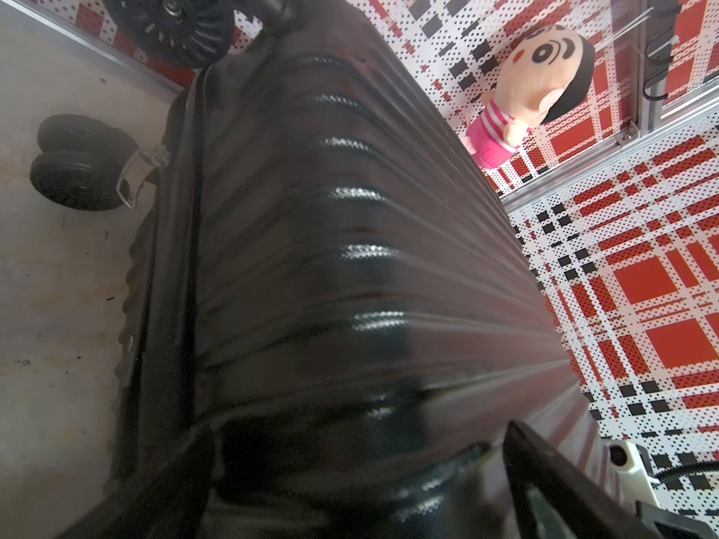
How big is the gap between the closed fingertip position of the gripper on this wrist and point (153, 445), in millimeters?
72

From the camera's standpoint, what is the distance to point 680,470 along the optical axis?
495mm

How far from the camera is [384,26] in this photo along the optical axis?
0.36 metres

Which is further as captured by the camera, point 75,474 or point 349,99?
point 75,474

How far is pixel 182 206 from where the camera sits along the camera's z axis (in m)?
0.13

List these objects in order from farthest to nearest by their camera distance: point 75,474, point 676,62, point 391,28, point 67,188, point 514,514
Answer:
point 676,62 > point 391,28 > point 67,188 > point 75,474 > point 514,514

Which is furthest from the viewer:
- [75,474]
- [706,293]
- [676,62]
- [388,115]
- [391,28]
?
[706,293]

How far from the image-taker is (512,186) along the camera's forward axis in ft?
2.30

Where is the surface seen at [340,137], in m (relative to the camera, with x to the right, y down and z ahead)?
(-0.007, -0.048, 0.118)

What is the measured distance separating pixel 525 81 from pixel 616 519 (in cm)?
42.0

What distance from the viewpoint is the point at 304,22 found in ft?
0.45

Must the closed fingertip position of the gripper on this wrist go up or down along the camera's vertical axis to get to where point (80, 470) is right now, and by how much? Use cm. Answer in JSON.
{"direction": "down", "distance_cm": 6.2}

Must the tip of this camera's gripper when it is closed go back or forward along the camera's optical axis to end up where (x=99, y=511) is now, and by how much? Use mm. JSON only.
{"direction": "back", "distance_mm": 32}

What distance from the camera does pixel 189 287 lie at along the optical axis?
4.74 inches

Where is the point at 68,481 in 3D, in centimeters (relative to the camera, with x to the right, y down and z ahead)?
(-16.8, 11.5, 17.3)

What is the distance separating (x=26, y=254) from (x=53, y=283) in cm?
2.3

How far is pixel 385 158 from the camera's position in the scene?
0.449ft

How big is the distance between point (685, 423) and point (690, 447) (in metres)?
0.03

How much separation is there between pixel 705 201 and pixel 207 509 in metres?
0.81

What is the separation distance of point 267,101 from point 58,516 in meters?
0.23

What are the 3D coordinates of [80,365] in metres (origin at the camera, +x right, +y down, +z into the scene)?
(-0.182, 0.058, 0.195)

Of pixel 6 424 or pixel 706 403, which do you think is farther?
pixel 706 403

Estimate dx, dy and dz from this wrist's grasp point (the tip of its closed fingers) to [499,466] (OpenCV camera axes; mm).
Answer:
(48, 13, 8)

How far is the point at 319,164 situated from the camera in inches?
4.27

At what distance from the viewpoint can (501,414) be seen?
12.6 centimetres

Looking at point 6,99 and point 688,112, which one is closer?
point 6,99

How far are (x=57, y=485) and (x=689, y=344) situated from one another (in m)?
0.81
